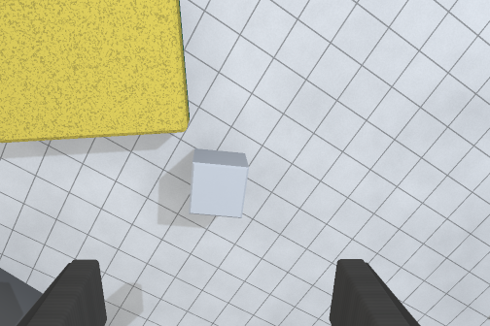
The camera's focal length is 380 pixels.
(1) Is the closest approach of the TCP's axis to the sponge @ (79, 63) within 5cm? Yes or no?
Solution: no
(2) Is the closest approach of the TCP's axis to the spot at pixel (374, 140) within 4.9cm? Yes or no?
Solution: no
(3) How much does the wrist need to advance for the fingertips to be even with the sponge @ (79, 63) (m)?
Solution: About 0.100m, forward only.
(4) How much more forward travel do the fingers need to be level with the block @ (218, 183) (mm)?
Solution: Around 98mm forward.
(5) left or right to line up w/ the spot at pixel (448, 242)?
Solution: Right, no doubt.
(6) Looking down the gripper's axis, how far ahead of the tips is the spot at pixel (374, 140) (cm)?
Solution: Approx. 13.0cm.
